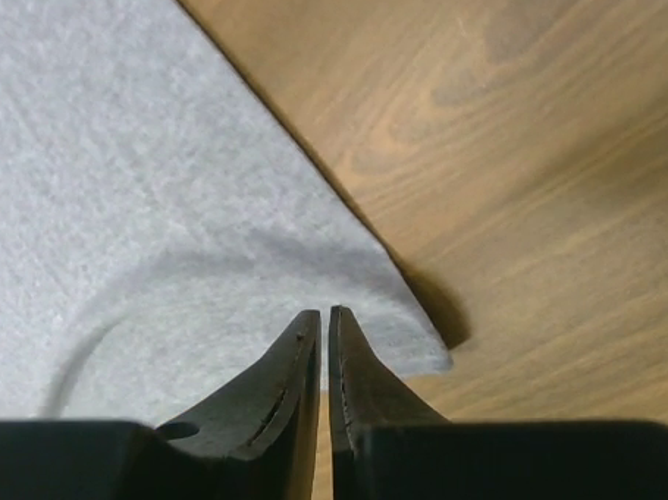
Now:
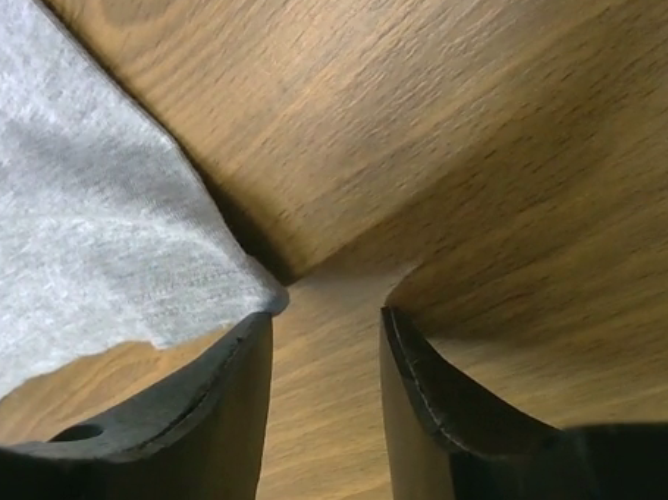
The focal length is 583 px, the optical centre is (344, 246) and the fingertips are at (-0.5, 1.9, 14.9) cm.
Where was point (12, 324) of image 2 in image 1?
[200, 380]
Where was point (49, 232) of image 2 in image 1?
[256, 308]
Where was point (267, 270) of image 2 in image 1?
[441, 338]
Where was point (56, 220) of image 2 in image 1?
[267, 299]
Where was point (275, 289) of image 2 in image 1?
[446, 351]
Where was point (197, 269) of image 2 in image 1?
[394, 334]
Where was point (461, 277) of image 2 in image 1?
[583, 343]
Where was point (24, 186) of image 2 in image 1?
[268, 273]
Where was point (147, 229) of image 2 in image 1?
[358, 306]
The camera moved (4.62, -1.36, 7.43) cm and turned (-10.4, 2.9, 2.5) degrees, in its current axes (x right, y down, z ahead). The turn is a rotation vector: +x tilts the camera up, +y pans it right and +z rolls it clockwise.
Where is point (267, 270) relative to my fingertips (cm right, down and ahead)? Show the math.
Same point in image 1: (441, 338)
Lens distortion: small
Without the rotation = (441, 338) rotated by (10.4, -2.9, -2.5) degrees = (411, 228)
Disparity in x = 411 - 267 = 144 px
Pixels from centre = 411 - 344 = 67 px
Depth = (focal length * move right - pixels from centre * move ahead) / disparity = (583 * 4.62 - 67 * 7.43) / 144 = (2693.46 - 497.81) / 144 = 2195.65 / 144 = 15.2 cm
Right of the camera = (x - centre x) * depth / focal length = (267 - 344) * 15.2 / 583 = -2.0 cm
Down from the camera = (y - centre y) * depth / focal length = (270 - 246) * 15.2 / 583 = 0.6 cm
From the fingertips = (right, down, depth) - fingertips = (-2.0, 0.6, 15.2) - (-0.5, 1.9, 14.9) = (-1.5, -1.3, 0.3) cm
Between the fingers? maybe
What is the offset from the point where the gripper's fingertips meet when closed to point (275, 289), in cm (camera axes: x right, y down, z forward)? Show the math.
Same point in image 1: (446, 351)
Lens distortion: small
Without the rotation = (446, 351) rotated by (10.4, -2.9, -2.5) degrees = (417, 240)
Disparity in x = 417 - 275 = 142 px
Pixels from centre = 417 - 344 = 73 px
Depth = (focal length * move right - pixels from centre * move ahead) / disparity = (583 * 4.62 - 73 * 7.43) / 142 = (2693.46 - 542.39) / 142 = 2151.07 / 142 = 15.1 cm
Right of the camera = (x - centre x) * depth / focal length = (275 - 344) * 15.1 / 583 = -1.8 cm
Down from the camera = (y - centre y) * depth / focal length = (289 - 246) * 15.1 / 583 = 1.1 cm
From the fingertips = (right, down, depth) - fingertips = (-1.8, 1.1, 15.1) - (-0.5, 1.9, 14.9) = (-1.3, -0.8, 0.2) cm
Between the fingers? maybe
